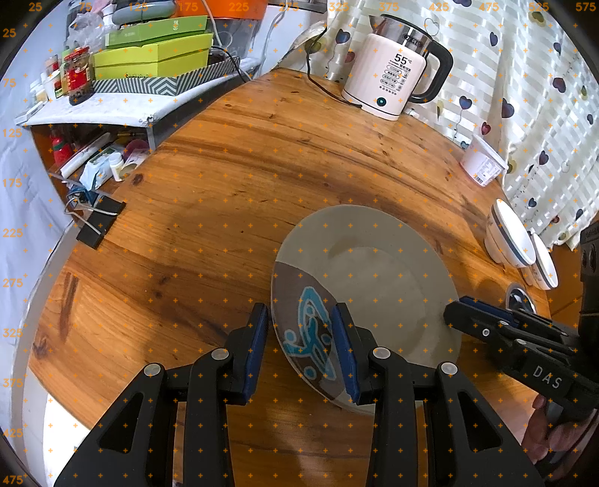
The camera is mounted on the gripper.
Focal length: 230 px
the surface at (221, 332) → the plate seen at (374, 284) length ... 11.0 centimetres
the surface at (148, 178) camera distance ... 18.1 centimetres
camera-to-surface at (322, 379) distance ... 10.1 centimetres
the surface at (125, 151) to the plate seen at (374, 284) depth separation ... 30.9 centimetres
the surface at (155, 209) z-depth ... 16.6 centimetres
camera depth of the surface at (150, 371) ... 6.0 centimetres
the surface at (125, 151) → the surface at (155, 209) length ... 53.3 centimetres
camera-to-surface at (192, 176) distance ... 19.3 centimetres
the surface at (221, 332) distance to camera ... 13.4 centimetres
